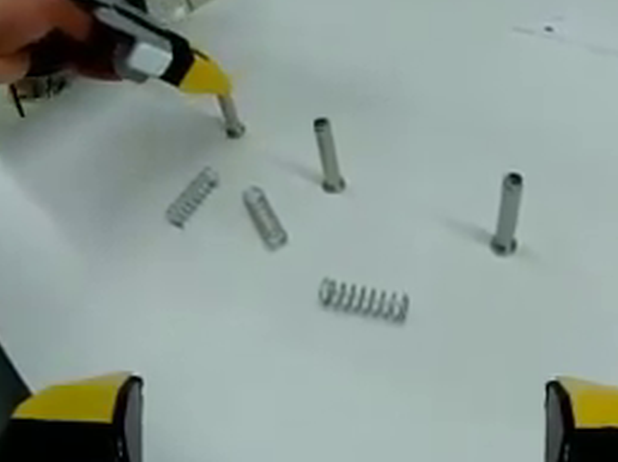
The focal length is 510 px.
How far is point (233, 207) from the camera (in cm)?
37.6
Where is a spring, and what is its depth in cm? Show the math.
Pixel: (343, 298)
Edge pixels: (319, 291), (408, 309)
Span in the image = √((408 - 319)² + (309 - 291)²) = 91 px
Actual span ≈ 5.5 cm
Distance from the camera = focal length · actual span / span in the image = 510 · 5.5 / 91 = 30.8 cm
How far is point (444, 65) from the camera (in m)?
0.493
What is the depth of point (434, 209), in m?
0.344
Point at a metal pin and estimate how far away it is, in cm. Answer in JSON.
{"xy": [322, 125], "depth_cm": 34.1}
